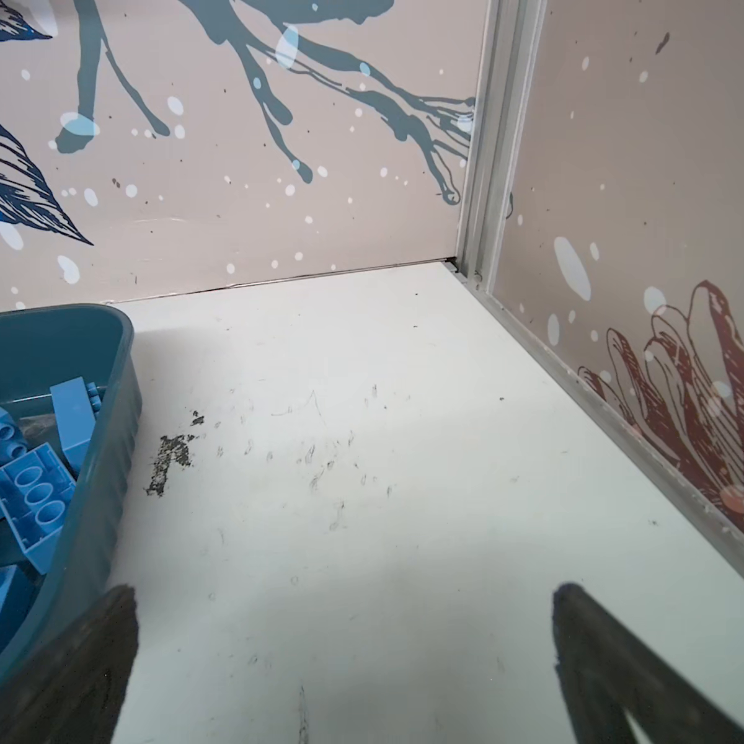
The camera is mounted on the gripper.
The gap between the jaw tips and the light blue studded plastic brick at <31, 484> is about 20.8 cm.
For the fingertips to be even with the dark teal plastic tub at <2, 358>, the arm must advance 19.9 cm.
To grasp the dark teal plastic tub at <2, 358>, the jaws have to slide left.
